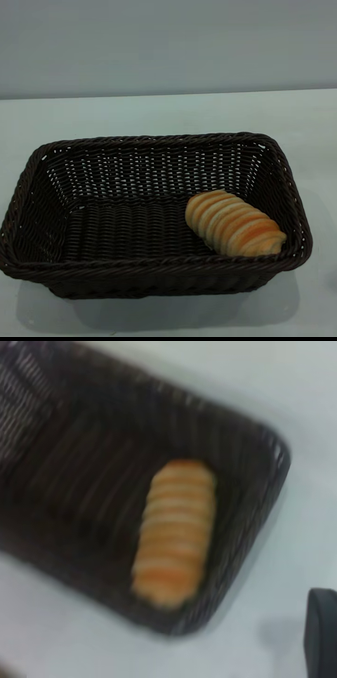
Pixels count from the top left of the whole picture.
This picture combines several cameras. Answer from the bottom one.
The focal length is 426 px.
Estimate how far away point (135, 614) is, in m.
0.321
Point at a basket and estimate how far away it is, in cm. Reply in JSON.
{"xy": [73, 453], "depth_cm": 46.1}
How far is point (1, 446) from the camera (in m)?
0.441
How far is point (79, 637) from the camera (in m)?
0.420
